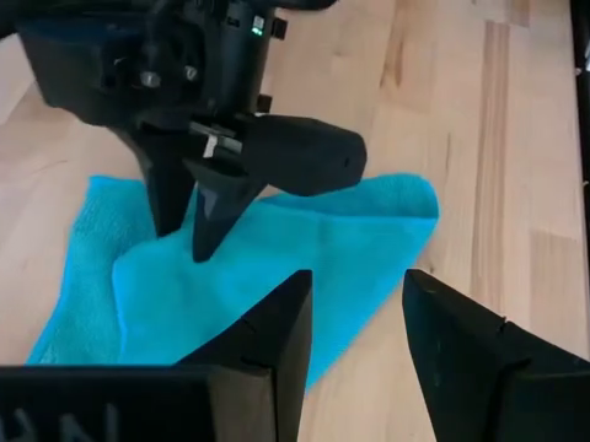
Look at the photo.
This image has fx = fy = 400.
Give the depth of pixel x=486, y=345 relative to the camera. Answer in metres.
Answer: 0.063
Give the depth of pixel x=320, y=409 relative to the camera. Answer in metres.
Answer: 0.249
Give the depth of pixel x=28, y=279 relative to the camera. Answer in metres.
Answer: 0.279
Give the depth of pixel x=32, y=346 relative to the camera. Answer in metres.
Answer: 0.260
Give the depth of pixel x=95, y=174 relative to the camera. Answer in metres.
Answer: 0.312
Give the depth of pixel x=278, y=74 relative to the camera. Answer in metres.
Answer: 0.360
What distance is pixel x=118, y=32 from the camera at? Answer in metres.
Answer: 0.158
